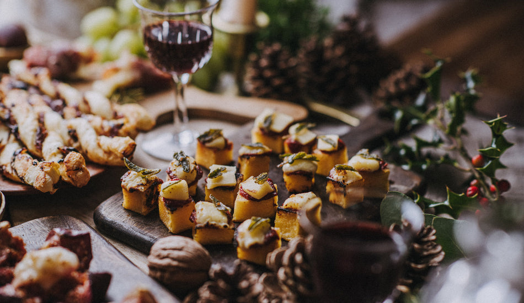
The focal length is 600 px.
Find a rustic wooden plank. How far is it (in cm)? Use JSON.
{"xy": [225, 253], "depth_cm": 40.2}
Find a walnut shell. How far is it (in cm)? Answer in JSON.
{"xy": [178, 263], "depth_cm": 36.7}
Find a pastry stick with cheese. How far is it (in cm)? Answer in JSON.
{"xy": [101, 144], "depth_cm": 46.9}
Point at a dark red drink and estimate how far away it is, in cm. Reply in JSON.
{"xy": [178, 45], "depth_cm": 50.1}
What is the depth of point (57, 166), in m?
0.435
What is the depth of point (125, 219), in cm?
42.5
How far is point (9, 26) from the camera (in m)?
0.644
